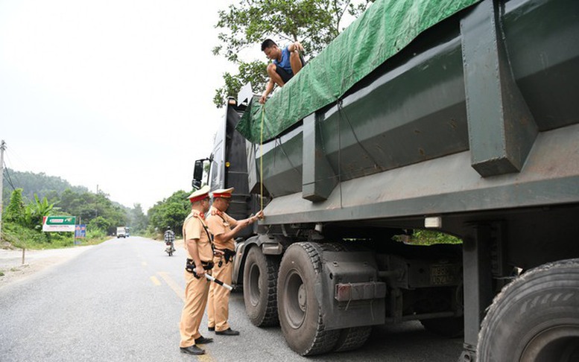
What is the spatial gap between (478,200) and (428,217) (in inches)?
21.2

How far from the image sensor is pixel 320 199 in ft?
12.5

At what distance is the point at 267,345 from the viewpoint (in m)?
4.41

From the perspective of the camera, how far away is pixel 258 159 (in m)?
5.63

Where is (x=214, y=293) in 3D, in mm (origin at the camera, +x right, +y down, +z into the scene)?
(-950, 1439, 5027)

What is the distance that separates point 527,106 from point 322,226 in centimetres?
234

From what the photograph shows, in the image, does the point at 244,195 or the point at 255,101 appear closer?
the point at 255,101

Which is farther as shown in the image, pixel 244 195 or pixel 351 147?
pixel 244 195

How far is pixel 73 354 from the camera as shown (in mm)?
4145

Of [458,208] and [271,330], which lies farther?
[271,330]

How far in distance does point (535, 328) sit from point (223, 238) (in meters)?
3.79

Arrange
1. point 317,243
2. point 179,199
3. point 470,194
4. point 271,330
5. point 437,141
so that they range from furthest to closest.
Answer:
point 179,199 > point 271,330 > point 317,243 > point 437,141 > point 470,194

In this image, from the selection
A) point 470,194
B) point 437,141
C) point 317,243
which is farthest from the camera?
point 317,243

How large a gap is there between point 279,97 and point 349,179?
1553mm

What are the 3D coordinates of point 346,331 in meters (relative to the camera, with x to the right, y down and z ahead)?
(0.54, 1.43, 3.76)

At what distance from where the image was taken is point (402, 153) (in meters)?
2.88

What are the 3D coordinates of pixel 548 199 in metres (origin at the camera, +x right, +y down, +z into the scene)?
(1.12, 0.08, 1.71)

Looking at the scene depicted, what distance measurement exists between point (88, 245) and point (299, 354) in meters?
38.7

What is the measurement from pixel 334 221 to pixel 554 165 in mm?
2074

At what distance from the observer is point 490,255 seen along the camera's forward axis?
2.53 meters

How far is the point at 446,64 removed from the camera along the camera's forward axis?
91.5 inches

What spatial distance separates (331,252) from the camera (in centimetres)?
377

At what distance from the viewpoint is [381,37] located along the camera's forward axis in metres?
2.78
